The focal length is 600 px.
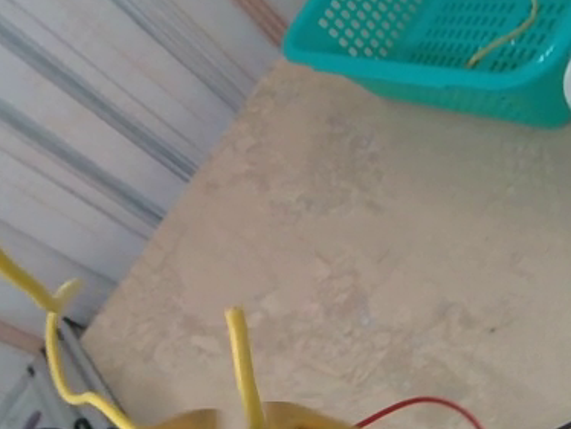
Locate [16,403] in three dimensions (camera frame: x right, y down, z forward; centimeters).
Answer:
(-33.8, 23.8, 72.8)

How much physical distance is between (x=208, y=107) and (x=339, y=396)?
0.456m

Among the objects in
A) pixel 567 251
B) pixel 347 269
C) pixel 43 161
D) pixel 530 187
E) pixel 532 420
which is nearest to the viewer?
pixel 532 420

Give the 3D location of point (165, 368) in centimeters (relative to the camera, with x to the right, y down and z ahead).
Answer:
(-12.0, 15.4, 59.2)

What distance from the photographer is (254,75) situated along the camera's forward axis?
815mm

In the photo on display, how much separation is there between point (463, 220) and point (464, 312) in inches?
2.93

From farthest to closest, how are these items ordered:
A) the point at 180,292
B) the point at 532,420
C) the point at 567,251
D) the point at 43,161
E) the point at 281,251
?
the point at 43,161 > the point at 180,292 > the point at 281,251 > the point at 567,251 > the point at 532,420

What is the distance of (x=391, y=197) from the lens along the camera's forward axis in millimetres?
523

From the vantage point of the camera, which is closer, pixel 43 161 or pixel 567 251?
pixel 567 251

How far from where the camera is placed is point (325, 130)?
62.0cm

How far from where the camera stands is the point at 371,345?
462mm

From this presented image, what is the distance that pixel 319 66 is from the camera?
498mm

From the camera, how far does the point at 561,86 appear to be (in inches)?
15.48

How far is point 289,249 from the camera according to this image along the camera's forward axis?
22.33 inches

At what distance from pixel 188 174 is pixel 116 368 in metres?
0.279

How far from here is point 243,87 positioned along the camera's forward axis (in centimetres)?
81.1

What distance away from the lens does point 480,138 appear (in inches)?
19.53

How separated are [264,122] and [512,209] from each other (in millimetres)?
325

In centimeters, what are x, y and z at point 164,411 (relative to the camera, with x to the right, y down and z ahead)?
(-11.6, 18.7, 56.4)

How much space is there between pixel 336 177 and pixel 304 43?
0.127 meters

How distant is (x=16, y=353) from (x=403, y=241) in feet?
1.723

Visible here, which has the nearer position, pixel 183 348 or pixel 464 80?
pixel 464 80

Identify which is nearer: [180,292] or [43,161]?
[180,292]
